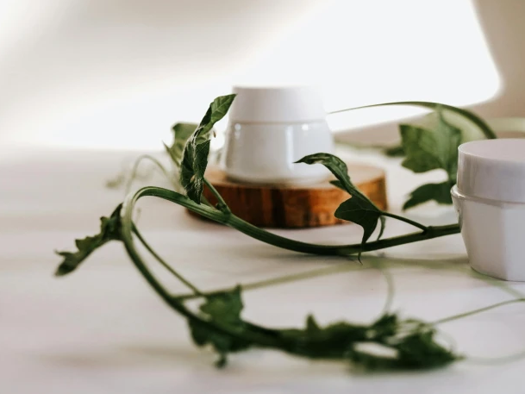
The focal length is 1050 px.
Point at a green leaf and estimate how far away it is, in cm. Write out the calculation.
Location: (408, 353)
Edge pixels: (352, 360), (459, 357)
Size in the image = √((459 - 352)² + (360 - 357)²) = 107 px
True size ≈ 3.3 cm
Depth = focal length × true size / size in the image = 1050 × 3.3 / 107 = 32.4 cm
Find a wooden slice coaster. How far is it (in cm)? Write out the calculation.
Location: (294, 198)
Edge pixels: (211, 202), (385, 193)
Size in the image = √((385 - 211)² + (202 - 193)²) = 174 px
True size ≈ 8.3 cm
Depth = focal length × true size / size in the image = 1050 × 8.3 / 174 = 50.1 cm
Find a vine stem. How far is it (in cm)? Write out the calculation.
Location: (285, 240)
Edge pixels: (125, 202), (456, 233)
Size in the image = √((456 - 125)² + (233 - 202)²) = 332 px
True size ≈ 13.0 cm
Depth = focal length × true size / size in the image = 1050 × 13.0 / 332 = 41.1 cm
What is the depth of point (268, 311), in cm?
37.5
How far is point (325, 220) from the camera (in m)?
0.508
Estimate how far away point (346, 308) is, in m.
0.377
